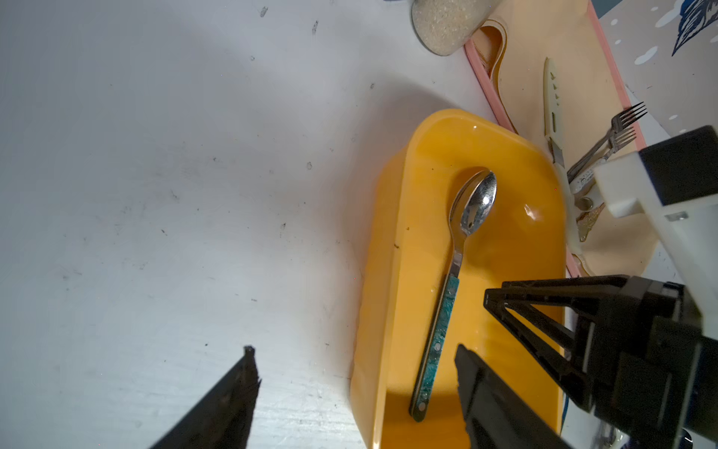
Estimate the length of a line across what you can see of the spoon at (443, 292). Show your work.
True span ≈ 18.6 cm
Endpoints: (416, 377), (484, 168)
Apparent span = sqrt((484 - 416)^2 + (377 - 168)^2) = 220 px
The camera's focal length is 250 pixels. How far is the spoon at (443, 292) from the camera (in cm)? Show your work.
Distance from the camera = focal length * true span / apparent span = 250 * 18.6 / 220 = 21.1 cm
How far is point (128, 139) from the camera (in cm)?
15.5
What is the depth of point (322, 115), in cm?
20.6
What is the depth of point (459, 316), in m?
0.241
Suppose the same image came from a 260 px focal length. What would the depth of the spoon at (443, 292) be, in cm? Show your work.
Distance from the camera = focal length * true span / apparent span = 260 * 18.6 / 220 = 22.0 cm
